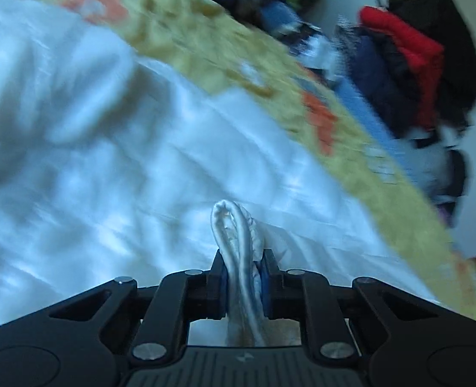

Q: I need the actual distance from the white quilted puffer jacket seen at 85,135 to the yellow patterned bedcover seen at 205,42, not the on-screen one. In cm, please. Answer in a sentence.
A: The yellow patterned bedcover seen at 205,42 lies at a distance from the white quilted puffer jacket seen at 85,135 of about 27.3cm.
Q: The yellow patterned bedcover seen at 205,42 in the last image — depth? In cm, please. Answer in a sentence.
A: The yellow patterned bedcover seen at 205,42 in the last image sits 39.1cm from the camera.
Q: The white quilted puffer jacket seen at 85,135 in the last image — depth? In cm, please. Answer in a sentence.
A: The white quilted puffer jacket seen at 85,135 in the last image has a depth from the camera of 17.9cm.
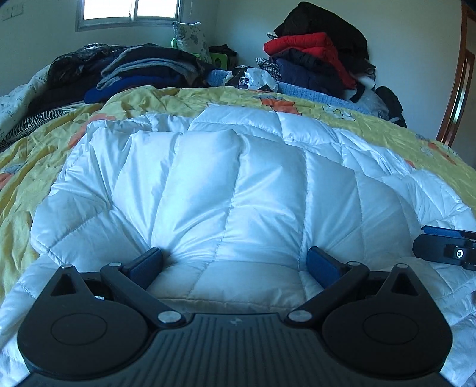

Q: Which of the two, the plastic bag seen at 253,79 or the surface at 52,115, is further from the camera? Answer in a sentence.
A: Checking the plastic bag seen at 253,79 against the surface at 52,115, the farther from the camera turns out to be the plastic bag seen at 253,79.
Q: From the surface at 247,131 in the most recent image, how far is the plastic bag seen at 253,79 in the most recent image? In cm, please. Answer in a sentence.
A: The Euclidean distance from the surface at 247,131 in the most recent image to the plastic bag seen at 253,79 in the most recent image measures 53.4cm.
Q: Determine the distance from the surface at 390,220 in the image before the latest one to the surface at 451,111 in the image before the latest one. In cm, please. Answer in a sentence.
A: Between the surface at 390,220 in the image before the latest one and the surface at 451,111 in the image before the latest one, the distance is 137.3cm.
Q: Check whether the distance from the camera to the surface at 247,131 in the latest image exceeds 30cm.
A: No
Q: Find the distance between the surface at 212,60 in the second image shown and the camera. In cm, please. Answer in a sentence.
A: The surface at 212,60 in the second image shown is at a depth of 191.5cm.
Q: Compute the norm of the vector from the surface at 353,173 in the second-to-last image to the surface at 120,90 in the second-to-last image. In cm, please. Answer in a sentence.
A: Between the surface at 353,173 in the second-to-last image and the surface at 120,90 in the second-to-last image, the distance is 39.5cm.
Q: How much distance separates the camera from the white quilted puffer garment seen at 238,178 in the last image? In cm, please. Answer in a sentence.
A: The white quilted puffer garment seen at 238,178 in the last image appears at a camera distance of 15.1cm.
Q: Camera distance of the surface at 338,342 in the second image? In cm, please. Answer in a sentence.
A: Seen from the camera, the surface at 338,342 in the second image lies at a depth of 4.5cm.
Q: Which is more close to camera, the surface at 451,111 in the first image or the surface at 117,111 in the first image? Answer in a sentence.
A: Comparing the surface at 451,111 in the first image with the surface at 117,111 in the first image, the nearer to the camera is the surface at 117,111 in the first image.
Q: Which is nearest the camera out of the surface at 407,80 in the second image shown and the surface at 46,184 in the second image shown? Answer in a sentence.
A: Of the surface at 407,80 in the second image shown and the surface at 46,184 in the second image shown, nearest the camera position is the surface at 46,184 in the second image shown.
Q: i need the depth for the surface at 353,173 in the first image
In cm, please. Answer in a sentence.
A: The picture puts the surface at 353,173 in the first image at a depth of 48.7cm.
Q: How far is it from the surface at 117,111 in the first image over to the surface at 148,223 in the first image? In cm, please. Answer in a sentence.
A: The Euclidean distance from the surface at 117,111 in the first image to the surface at 148,223 in the first image measures 7.9cm.
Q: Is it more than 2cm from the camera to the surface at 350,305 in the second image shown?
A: Yes
